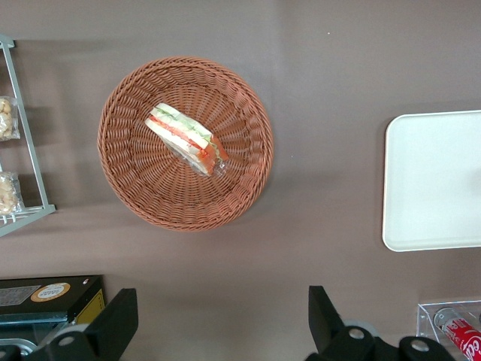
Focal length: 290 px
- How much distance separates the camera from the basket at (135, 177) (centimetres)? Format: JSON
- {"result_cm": 53.8}
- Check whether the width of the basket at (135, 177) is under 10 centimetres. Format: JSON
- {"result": false}
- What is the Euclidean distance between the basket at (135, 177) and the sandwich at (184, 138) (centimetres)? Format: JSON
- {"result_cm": 16.2}
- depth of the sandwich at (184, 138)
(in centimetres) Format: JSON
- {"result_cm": 43.3}
